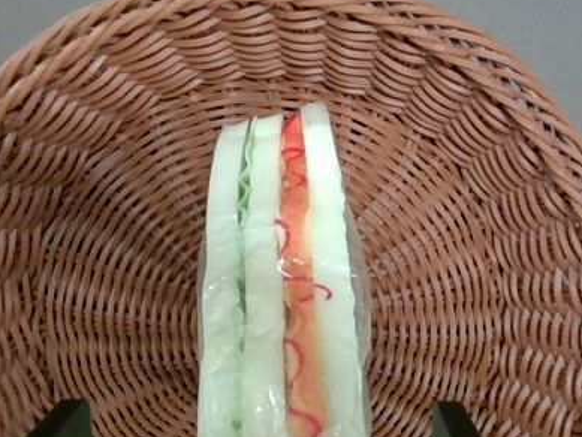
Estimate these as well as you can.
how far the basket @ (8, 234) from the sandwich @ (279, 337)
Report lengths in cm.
approx 14 cm
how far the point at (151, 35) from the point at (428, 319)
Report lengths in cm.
approx 17 cm
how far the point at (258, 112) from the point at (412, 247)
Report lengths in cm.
approx 9 cm
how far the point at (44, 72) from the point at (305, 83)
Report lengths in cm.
approx 10 cm
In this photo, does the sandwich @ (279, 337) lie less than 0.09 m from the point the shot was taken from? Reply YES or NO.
NO
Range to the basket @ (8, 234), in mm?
Approximately 250 mm.
